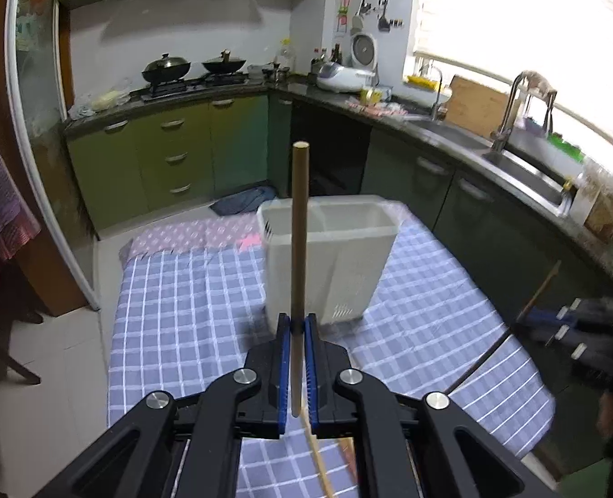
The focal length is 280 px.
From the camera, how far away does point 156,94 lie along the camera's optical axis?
132.6 centimetres

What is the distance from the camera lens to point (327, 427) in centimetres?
6.7

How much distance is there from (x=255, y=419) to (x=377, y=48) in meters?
1.911

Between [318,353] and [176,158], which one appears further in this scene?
[176,158]

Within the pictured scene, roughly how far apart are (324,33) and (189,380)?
7.049 ft

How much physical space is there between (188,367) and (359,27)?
6.616ft

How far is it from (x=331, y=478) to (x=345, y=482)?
16 mm

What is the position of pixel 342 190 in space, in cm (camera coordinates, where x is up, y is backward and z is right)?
(28.7, -134.8, 17.8)

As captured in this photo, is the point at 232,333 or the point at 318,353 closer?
the point at 318,353

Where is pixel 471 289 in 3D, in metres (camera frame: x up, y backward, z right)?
(-0.071, -0.438, 0.299)

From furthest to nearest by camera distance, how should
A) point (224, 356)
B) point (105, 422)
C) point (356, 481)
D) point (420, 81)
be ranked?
point (420, 81), point (105, 422), point (224, 356), point (356, 481)

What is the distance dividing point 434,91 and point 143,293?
5.192 feet

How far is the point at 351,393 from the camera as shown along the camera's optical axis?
0.075 meters

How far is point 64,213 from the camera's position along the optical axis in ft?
3.099

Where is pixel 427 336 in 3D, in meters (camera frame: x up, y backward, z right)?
(-0.125, -0.360, 0.175)

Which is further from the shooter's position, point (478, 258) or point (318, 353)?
point (478, 258)

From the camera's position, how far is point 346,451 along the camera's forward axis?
23.7cm

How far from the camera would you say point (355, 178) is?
1.241 m

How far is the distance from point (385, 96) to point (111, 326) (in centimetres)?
189.5

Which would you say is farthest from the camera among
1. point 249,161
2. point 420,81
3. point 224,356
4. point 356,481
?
point 249,161

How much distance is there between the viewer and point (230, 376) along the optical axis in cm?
7.9

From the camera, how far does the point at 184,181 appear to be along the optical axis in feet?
5.343

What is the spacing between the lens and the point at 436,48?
1141 mm
